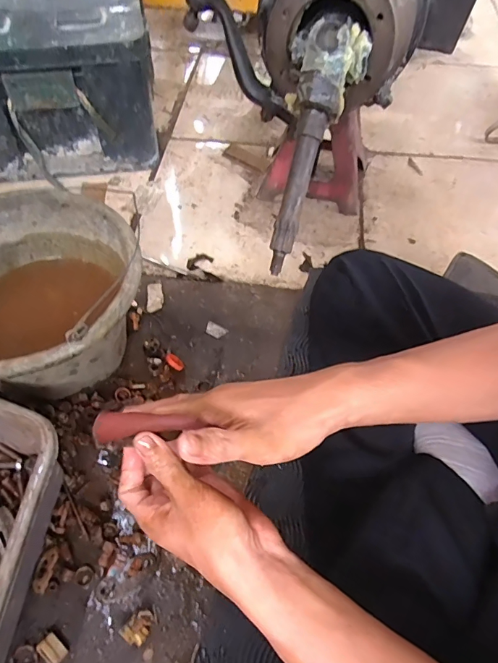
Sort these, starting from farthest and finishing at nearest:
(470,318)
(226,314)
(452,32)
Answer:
(452,32), (226,314), (470,318)

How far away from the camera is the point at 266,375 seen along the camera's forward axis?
0.591 m

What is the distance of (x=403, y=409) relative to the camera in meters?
0.296

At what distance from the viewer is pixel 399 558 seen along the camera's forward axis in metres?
0.338

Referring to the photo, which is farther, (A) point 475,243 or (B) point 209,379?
(A) point 475,243

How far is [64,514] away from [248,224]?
0.567 m

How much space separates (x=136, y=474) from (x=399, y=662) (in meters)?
0.212

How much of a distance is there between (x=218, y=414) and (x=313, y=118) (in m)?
0.378

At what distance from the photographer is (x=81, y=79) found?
0.742 meters

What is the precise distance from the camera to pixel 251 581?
0.837ft

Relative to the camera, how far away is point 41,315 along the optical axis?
53.8cm

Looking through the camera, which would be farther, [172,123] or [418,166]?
[172,123]

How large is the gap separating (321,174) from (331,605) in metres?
0.816

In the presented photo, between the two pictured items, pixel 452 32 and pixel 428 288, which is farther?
pixel 452 32

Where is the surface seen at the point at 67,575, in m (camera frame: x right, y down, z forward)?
(-0.191, 0.258, 0.413)

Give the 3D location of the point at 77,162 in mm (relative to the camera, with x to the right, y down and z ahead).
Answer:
(-339, -327, 858)

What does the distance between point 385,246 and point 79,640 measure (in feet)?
2.370

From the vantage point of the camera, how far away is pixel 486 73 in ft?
3.843

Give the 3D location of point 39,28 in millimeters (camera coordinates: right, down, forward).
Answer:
(-335, -476, 713)

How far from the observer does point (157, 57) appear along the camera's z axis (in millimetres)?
1186

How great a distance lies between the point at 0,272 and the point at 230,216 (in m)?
0.410

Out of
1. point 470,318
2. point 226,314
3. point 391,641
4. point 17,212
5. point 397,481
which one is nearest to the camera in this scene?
point 391,641

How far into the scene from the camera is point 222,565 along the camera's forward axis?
0.259 metres
